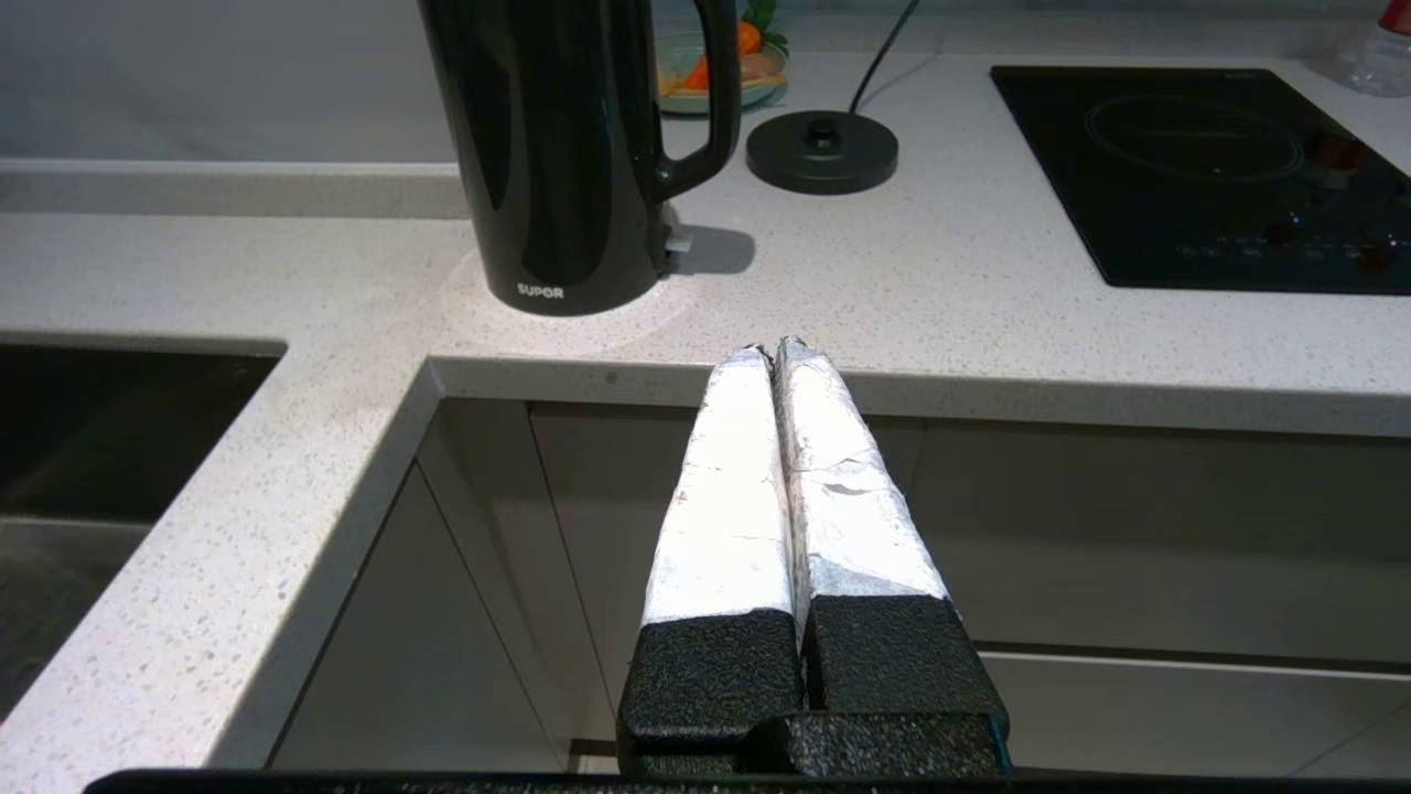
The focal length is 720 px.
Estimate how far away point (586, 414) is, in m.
0.53
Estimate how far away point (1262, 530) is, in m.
0.59
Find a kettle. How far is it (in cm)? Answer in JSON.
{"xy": [557, 156], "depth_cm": 43.1}
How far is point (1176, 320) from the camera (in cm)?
50.0
